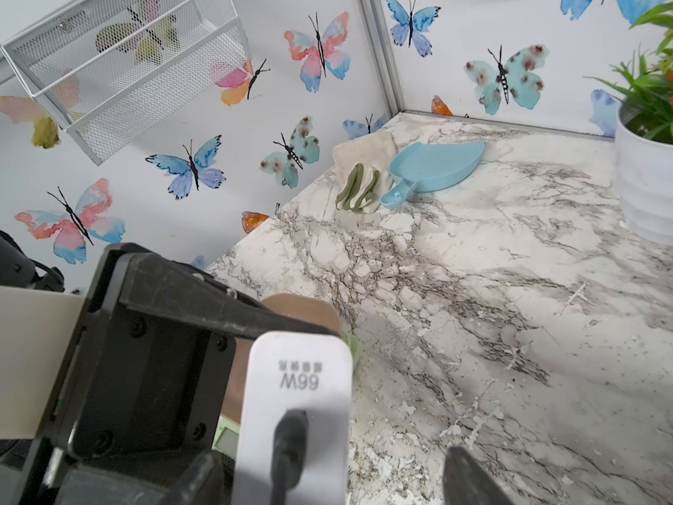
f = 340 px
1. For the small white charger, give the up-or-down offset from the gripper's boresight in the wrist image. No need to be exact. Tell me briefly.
Offset is 1 inch up.
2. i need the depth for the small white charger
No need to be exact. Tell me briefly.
Its depth is about 3 inches.
